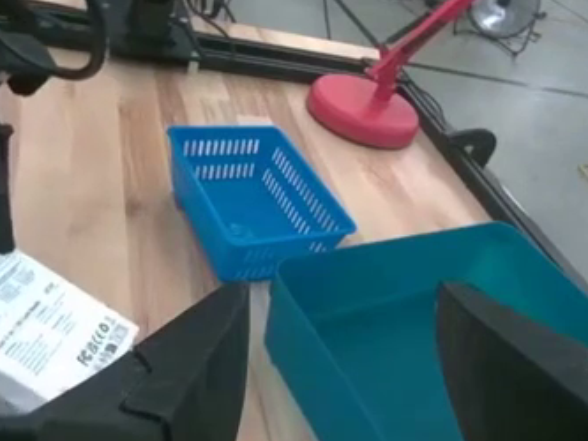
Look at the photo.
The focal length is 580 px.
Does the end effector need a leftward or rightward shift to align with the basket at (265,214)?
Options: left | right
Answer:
left
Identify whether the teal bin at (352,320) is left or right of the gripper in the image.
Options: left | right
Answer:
right
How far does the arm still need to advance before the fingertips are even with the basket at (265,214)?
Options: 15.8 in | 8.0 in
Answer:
15.8 in
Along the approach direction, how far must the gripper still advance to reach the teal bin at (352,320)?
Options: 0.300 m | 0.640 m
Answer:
0.300 m
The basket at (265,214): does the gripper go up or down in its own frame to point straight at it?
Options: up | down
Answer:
down
